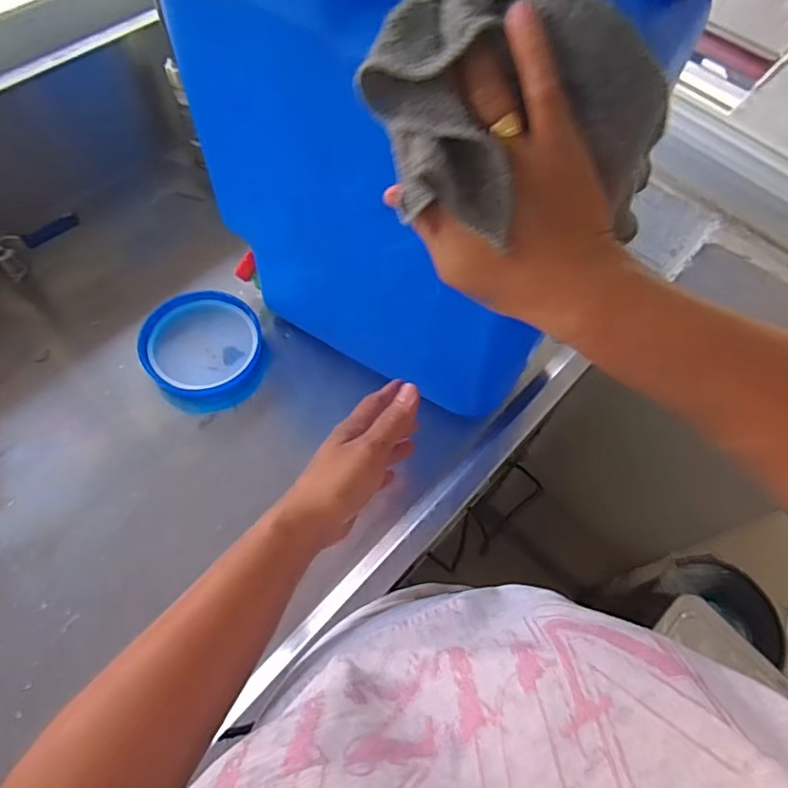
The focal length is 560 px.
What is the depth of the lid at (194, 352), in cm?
59.1
